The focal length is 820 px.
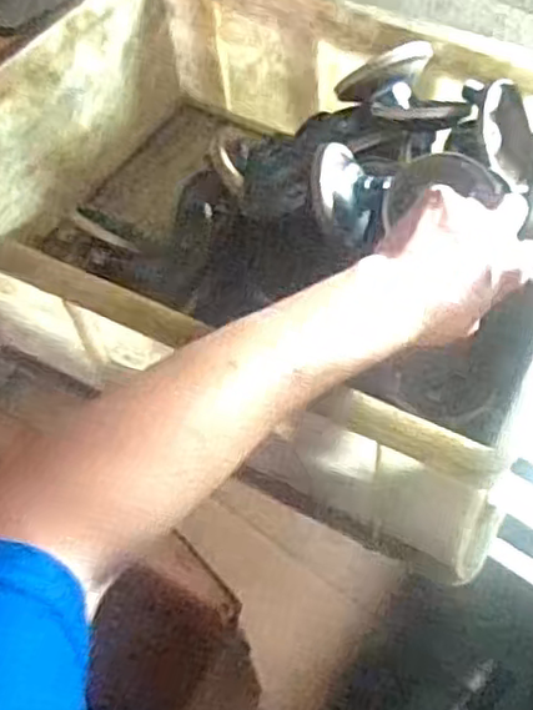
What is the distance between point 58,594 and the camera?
28.5cm

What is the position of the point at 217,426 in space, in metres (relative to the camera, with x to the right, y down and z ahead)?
(-0.019, 0.029, 0.349)

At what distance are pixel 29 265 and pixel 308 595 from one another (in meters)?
1.172

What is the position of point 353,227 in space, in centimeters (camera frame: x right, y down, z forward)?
(6.1, -8.9, 56.0)

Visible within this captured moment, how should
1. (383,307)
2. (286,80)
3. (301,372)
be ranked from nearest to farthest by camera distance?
(301,372)
(383,307)
(286,80)

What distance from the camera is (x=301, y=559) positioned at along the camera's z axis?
153.0 cm

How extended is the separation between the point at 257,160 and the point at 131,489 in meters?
0.393

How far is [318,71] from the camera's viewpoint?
2.264 feet

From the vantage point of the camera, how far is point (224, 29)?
2.346ft

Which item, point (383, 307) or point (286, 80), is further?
point (286, 80)

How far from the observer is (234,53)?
73.3cm

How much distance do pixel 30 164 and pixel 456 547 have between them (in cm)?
44.7

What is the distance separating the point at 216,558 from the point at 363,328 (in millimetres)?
1217

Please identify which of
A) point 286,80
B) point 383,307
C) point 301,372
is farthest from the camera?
point 286,80

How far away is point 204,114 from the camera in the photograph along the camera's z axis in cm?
80.4

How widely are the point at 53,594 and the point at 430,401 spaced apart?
30.9 cm

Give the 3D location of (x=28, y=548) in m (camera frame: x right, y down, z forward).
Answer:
(-0.078, 0.063, 0.288)

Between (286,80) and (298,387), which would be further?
(286,80)

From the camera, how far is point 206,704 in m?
0.635

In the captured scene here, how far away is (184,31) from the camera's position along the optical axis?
75.7 centimetres

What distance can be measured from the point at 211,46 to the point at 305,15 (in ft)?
0.394

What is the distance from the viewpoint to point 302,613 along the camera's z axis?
5.078 ft
